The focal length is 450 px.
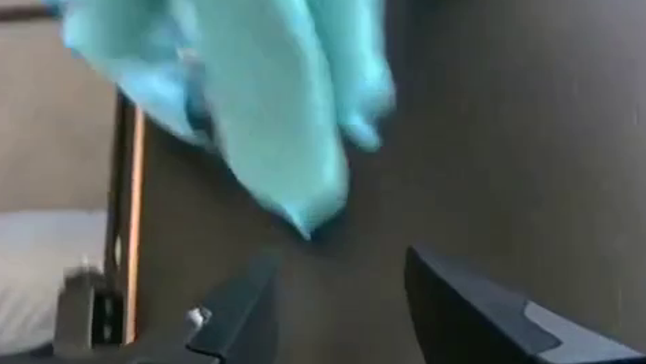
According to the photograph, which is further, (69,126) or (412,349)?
(69,126)

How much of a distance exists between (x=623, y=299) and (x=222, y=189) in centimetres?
32.5

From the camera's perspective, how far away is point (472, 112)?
398 mm

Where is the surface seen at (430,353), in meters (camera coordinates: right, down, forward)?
(0.022, 0.035, 0.091)

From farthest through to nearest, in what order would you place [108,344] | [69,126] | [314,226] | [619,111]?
[69,126] > [619,111] > [314,226] > [108,344]

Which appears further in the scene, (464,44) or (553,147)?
(464,44)

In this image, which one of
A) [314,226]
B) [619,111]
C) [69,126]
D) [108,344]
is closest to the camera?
[108,344]

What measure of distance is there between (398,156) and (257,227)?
0.133m

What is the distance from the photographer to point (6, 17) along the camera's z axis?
1.507m

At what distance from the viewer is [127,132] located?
39.7 cm

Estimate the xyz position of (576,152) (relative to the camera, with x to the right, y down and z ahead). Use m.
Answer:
(0.214, -0.025, 0.381)

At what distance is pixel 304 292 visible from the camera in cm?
34.5

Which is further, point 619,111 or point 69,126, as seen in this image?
point 69,126

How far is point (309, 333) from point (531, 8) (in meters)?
0.366

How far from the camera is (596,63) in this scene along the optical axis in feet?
1.353

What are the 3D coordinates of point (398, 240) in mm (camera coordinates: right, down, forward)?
(60, 47, 358)

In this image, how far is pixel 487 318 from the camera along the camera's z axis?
7.0cm

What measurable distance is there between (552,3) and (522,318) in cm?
45.7

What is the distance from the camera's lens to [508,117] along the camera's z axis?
0.395m

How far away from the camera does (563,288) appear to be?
1.119 ft

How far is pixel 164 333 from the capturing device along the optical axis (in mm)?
62

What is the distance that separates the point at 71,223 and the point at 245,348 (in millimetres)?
598

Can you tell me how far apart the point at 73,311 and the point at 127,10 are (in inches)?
7.90
